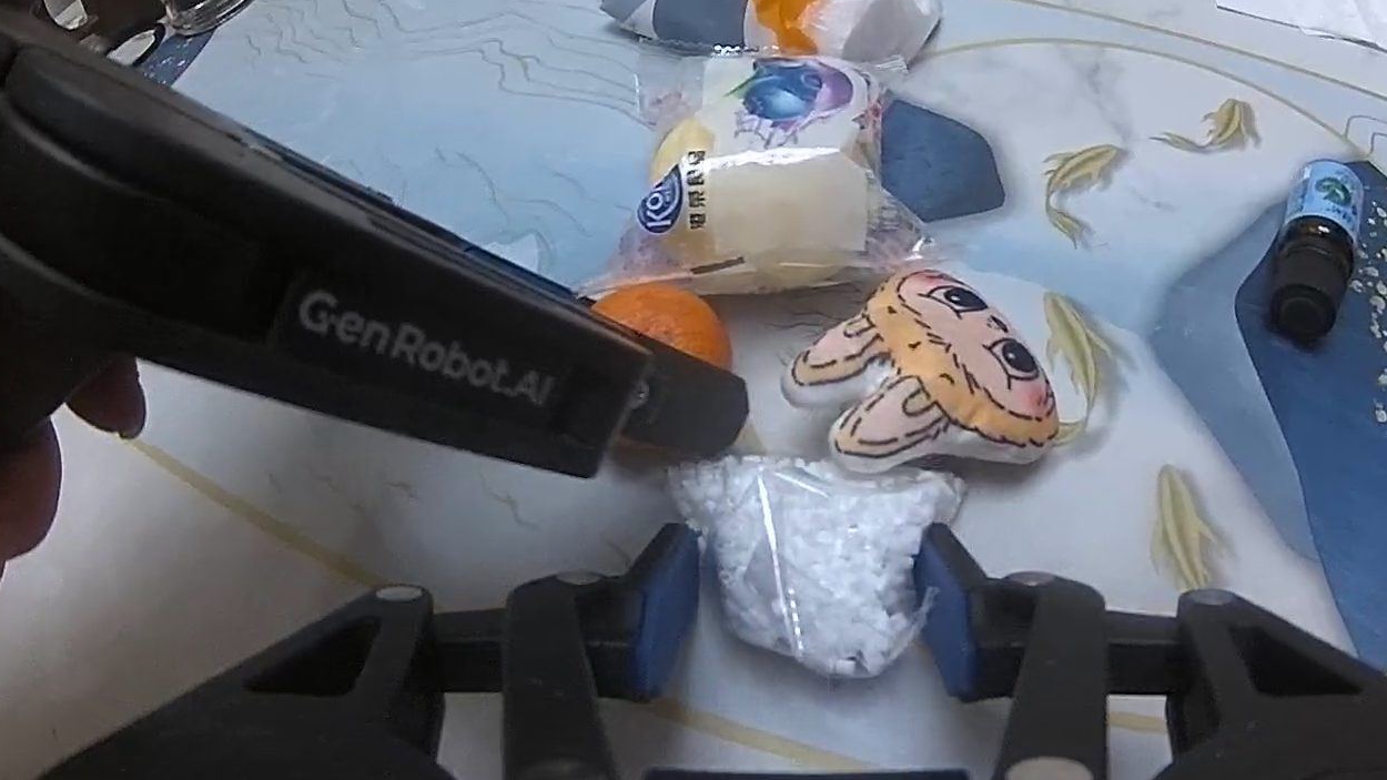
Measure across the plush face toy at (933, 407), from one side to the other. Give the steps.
Real span ~ 3.9 cm
Opposite edges: (861, 311), (973, 460)
Span in the image = sqrt((973 - 861)**2 + (460 - 311)**2) = 186 px
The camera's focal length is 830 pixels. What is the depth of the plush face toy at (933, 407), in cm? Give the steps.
Distance = focal length * real span / span in the image = 830 * 3.9 / 186 = 17.4 cm
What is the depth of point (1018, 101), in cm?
26.7
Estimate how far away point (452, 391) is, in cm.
8.2
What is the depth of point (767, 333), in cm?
20.3
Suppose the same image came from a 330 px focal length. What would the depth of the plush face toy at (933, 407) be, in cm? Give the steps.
Distance = focal length * real span / span in the image = 330 * 3.9 / 186 = 6.9 cm
